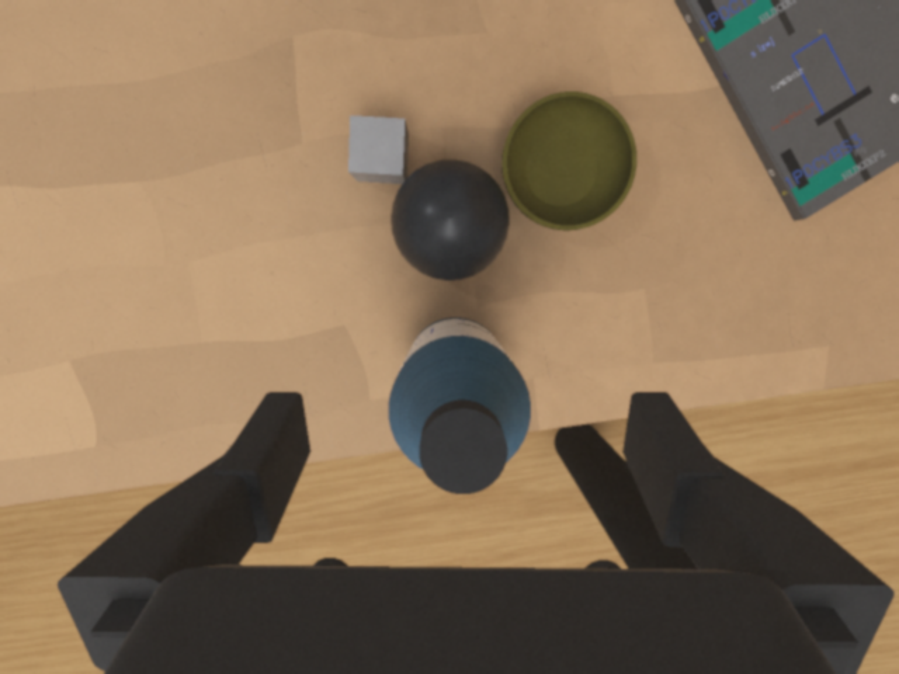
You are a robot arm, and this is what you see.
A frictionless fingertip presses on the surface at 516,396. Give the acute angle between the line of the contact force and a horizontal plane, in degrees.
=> 28
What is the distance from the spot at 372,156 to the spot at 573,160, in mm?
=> 127
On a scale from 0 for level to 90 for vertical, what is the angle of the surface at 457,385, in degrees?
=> 62
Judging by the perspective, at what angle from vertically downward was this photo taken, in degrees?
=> 7
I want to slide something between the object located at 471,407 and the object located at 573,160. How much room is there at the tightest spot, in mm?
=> 71
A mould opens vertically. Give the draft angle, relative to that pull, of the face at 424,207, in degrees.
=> 66
